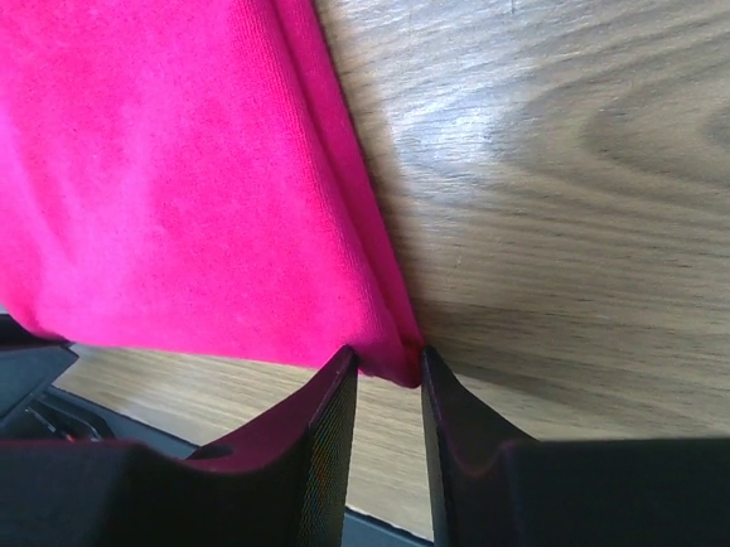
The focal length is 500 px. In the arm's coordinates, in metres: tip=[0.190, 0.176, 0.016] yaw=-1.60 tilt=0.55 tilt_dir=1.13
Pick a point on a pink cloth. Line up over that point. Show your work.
Pink cloth: pixel (189, 209)
Spot straight below the gripper: (386, 356)
Gap right in the image ≈ -0.060 m
Gap up in the image ≈ 0.038 m
Image right, in the arm's axes = (cos(yaw), sin(yaw)) = (cos(-1.60), sin(-1.60)) = (-0.029, -1.000)
Image up, in the arm's axes = (-sin(yaw), cos(yaw)) = (1.000, -0.029)
Move = gap right × image right + gap up × image up = -0.060 × (-0.029, -1.000) + 0.038 × (1.000, -0.029) = (0.040, 0.059) m
Goal = tip + move = (0.190, 0.176) + (0.040, 0.059) = (0.230, 0.235) m
Length of the move = √(0.040² + 0.059²) = 0.071 m
Already lined up (within 0.02 m)? 0.071 ≥ 0.02, so no
